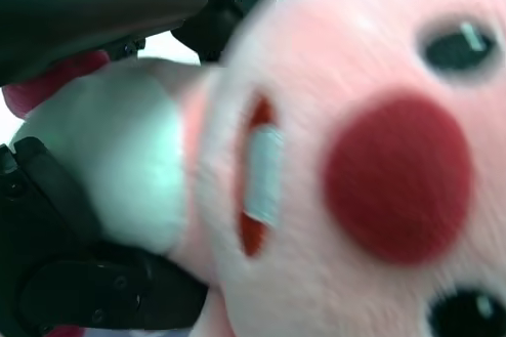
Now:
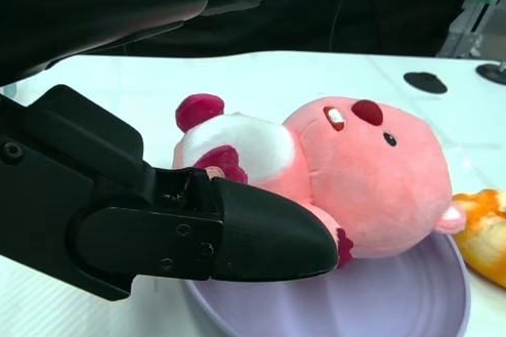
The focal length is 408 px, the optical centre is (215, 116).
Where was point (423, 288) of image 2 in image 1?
out of view
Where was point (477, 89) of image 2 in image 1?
out of view
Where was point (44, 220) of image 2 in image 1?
on the gripper
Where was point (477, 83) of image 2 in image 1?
out of view
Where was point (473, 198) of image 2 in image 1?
out of view
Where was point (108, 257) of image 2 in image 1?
on the gripper
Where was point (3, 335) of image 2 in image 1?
out of view
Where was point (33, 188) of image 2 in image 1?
on the gripper
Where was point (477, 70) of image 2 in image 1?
out of view
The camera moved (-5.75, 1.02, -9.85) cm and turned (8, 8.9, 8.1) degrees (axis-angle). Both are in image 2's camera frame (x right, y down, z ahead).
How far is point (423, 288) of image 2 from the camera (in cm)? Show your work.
Match in image 1: out of view, so can't triangulate
Estimated depth ≈ 27.4 cm
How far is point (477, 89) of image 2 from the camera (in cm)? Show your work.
Match in image 1: out of view, so can't triangulate
Estimated depth ≈ 55.2 cm
